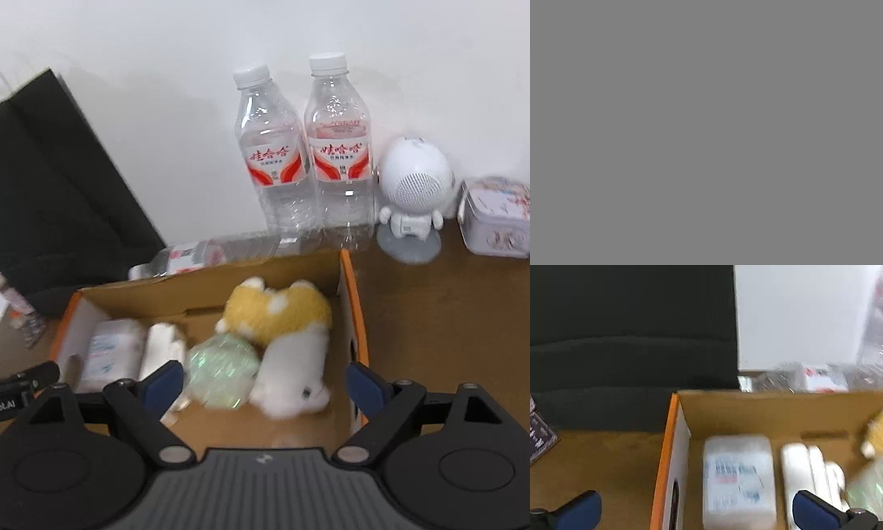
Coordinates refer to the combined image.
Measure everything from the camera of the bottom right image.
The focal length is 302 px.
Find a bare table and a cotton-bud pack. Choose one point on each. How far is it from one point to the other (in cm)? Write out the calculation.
Bare table: at (603, 467), depth ≈ 33.1 cm
Cotton-bud pack: at (738, 483), depth ≈ 25.2 cm
Difference across the image ≈ 14.3 cm
Depth difference = 33.1 − 25.2 = 7.9 cm
Straight-line distance = √(difference across the image² + depth difference²) = √(14.3² + 7.9²) = 16.3 cm
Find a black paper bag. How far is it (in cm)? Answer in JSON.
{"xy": [603, 281], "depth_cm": 22.7}
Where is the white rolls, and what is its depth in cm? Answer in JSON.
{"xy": [811, 471], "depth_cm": 26.7}
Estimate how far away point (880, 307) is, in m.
0.30
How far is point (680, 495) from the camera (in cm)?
27.3
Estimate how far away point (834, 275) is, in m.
0.30
